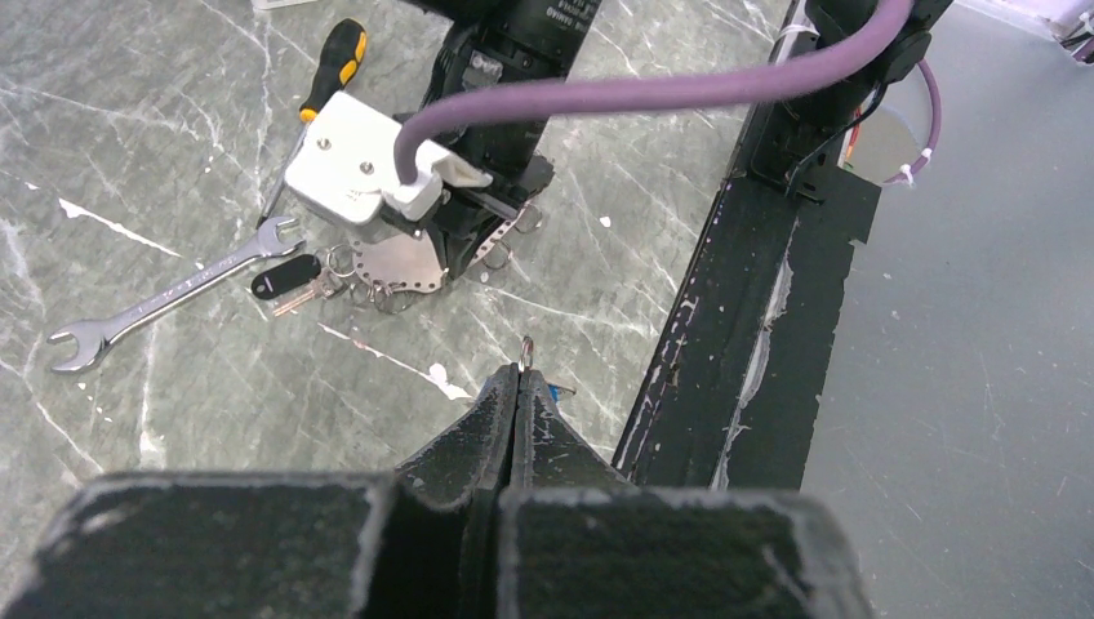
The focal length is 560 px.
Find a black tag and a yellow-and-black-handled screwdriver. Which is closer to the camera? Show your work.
Black tag: at (290, 276), depth ≈ 38.6 cm
Yellow-and-black-handled screwdriver: at (347, 39), depth ≈ 45.1 cm
Depths: 38.6 < 45.1
Closer to the camera: black tag
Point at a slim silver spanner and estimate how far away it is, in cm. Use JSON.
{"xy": [97, 334], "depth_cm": 35.3}
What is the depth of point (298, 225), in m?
0.407
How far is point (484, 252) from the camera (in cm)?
41.1
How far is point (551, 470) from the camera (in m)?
0.081
